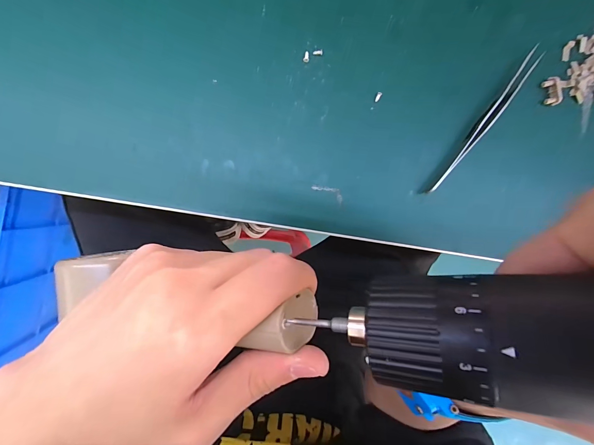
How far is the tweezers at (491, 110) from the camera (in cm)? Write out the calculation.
Edge pixels: (538, 45), (426, 193)
Real span across the line of sight ≈ 12.8 cm
Apparent span = √((538 − 426)² + (193 − 45)²) = 186 px
Focal length ≈ 300 px
Distance = focal length × real span ÷ apparent span = 300 × 12.8 ÷ 186 = 20.6 cm
